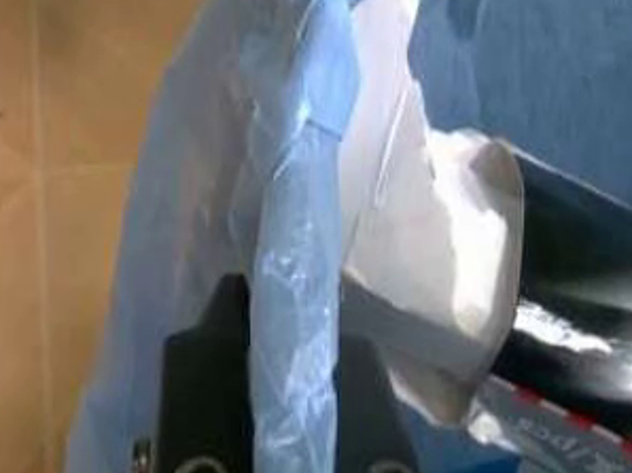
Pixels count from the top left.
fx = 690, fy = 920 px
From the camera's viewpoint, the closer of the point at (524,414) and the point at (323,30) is the point at (323,30).
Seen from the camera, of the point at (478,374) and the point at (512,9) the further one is the point at (512,9).
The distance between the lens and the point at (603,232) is 12.0 centimeters.
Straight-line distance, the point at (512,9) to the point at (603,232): 6.8 centimeters.
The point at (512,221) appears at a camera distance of 11.6 centimeters.
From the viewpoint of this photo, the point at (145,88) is 66.5 centimeters away.
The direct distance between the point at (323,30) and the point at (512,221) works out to 4.0 centimeters.
